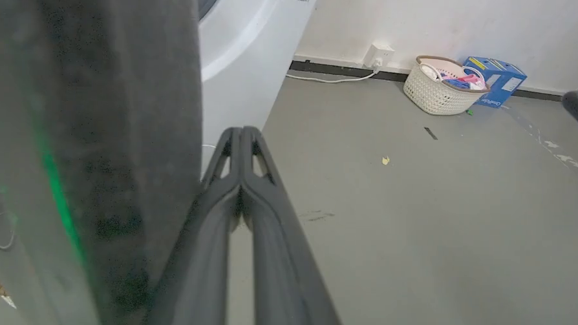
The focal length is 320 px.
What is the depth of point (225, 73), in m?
0.512
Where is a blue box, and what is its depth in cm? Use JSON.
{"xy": [503, 75], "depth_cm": 133.6}
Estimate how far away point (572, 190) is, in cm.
108.9
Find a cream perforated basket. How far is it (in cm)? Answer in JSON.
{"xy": [443, 99], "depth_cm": 121.8}
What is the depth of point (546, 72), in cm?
154.3
